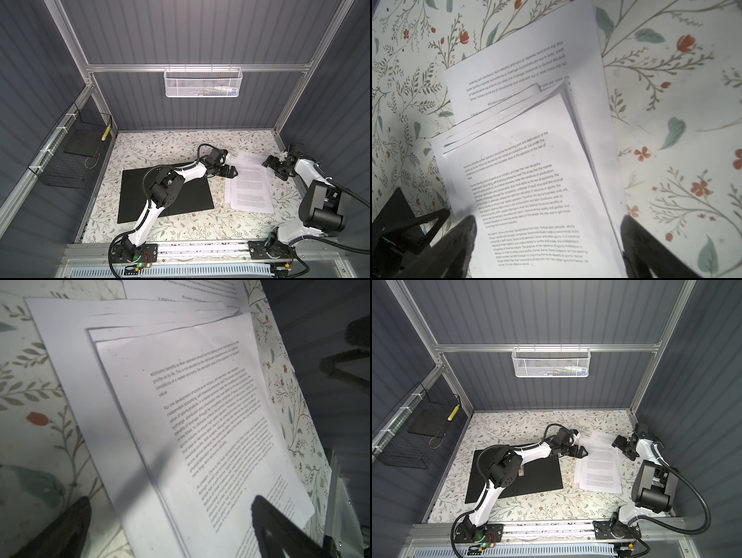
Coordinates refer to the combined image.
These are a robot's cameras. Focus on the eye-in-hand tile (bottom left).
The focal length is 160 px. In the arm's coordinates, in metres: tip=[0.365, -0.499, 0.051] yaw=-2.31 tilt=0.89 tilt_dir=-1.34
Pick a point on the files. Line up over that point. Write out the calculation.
Files: at (189, 417)
Where the gripper would land: (145, 495)
Offset right in the picture ≈ 0.042 m
Offset up in the picture ≈ 0.058 m
Picture right, in the arm's axes = (cos(yaw), sin(yaw)) = (cos(-2.31), sin(-2.31)) = (-0.674, -0.739)
Picture up, in the arm's axes = (-sin(yaw), cos(yaw)) = (0.739, -0.674)
Move = offset right × picture right + offset up × picture up = 0.042 × (-0.674, -0.739) + 0.058 × (0.739, -0.674) = (0.015, -0.070) m
Target = tip + move = (0.365, -0.499) + (0.015, -0.070) = (0.380, -0.569) m
Distance to move = √(0.015² + (-0.070)²) = 0.072 m
Lined up already (within 0.02 m)? 0.072 ≥ 0.02, so no
